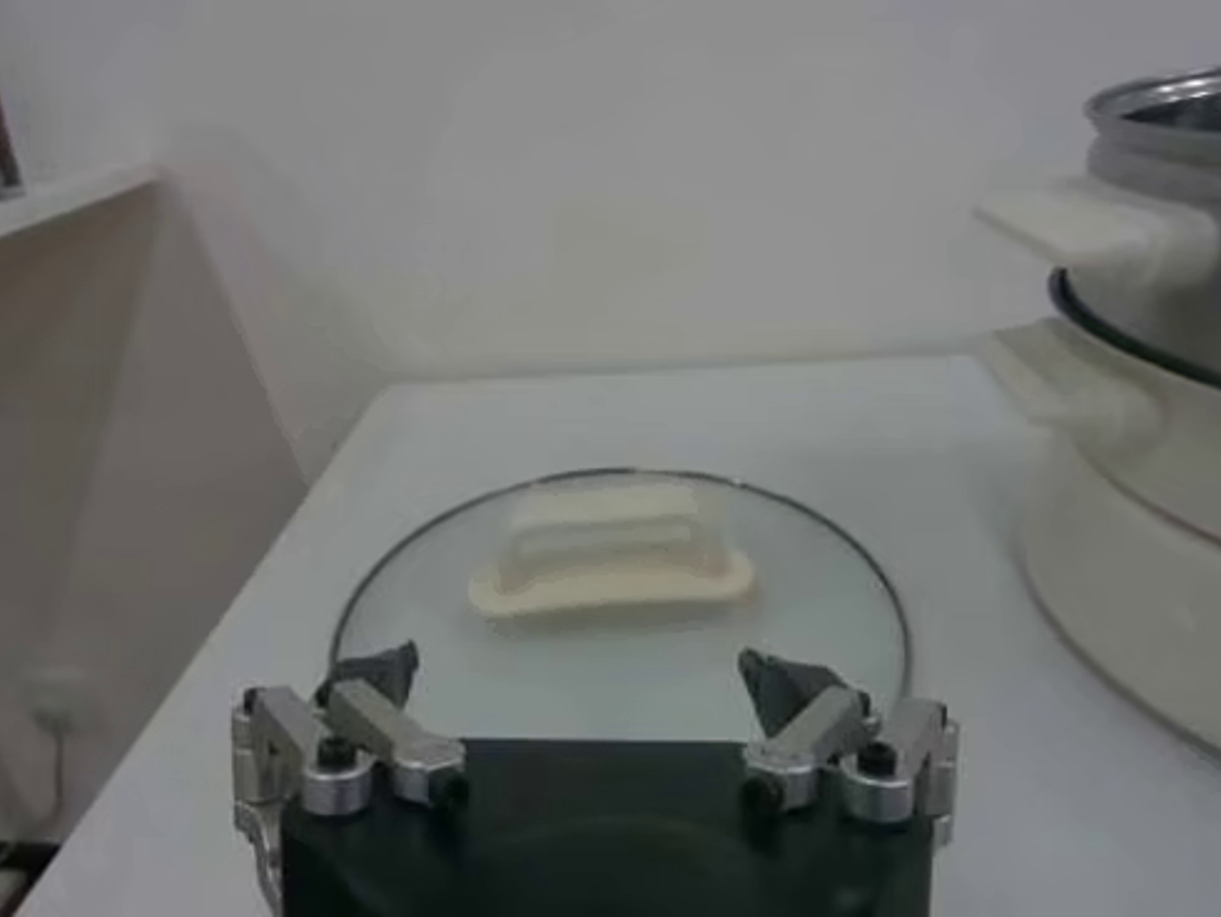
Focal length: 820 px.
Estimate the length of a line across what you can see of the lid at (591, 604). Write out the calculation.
True size: about 29.3 cm
Edge pixels: (347, 604), (900, 604)
Size in pixels = 900 - 347 = 553 px
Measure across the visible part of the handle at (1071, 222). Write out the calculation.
True size: about 8.3 cm
Edge pixels: (985, 200), (1216, 261)
Size in pixels = sqrt((1216 - 985)^2 + (261 - 200)^2) = 239 px
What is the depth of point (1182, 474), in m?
0.29
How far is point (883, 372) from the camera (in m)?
0.63
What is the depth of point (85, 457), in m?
0.81
